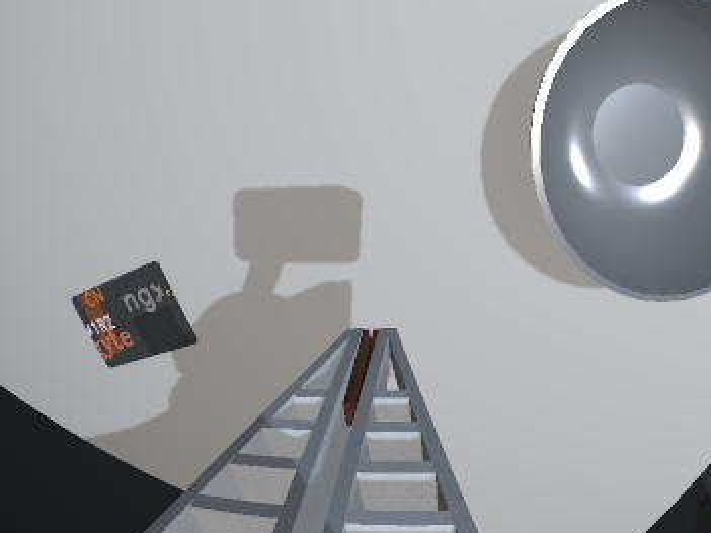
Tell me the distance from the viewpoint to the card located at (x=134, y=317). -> 265 millimetres
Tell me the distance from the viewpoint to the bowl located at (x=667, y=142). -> 175 millimetres
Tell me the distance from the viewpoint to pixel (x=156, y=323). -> 263 millimetres
